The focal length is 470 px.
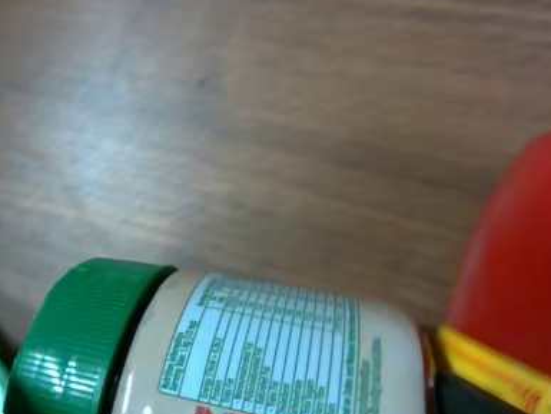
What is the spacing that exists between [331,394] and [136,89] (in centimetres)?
13.2

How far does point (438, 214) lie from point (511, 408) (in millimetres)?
79

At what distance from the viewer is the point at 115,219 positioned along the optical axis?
0.534 ft

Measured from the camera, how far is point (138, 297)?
0.09 m

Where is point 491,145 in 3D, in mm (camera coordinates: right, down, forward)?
(65, -19, 155)

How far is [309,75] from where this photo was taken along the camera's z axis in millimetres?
164

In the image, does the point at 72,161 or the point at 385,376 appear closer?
the point at 385,376

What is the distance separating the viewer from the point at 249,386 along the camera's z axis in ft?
0.27

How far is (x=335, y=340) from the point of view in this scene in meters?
0.09

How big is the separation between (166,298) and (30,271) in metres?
0.10

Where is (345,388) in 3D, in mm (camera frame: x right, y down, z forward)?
(12, 32, 84)

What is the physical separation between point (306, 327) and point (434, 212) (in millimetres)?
78

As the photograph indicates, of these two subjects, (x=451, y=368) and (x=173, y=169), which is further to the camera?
(x=173, y=169)

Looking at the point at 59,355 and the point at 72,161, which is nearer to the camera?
the point at 59,355

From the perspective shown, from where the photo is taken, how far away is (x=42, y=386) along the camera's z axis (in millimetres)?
81

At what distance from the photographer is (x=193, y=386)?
82 mm

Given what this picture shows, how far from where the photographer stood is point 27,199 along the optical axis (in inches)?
6.58

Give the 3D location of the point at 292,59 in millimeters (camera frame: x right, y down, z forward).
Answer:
(5, -51, 166)

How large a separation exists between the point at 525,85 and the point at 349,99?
0.05 metres

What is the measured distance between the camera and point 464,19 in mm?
162
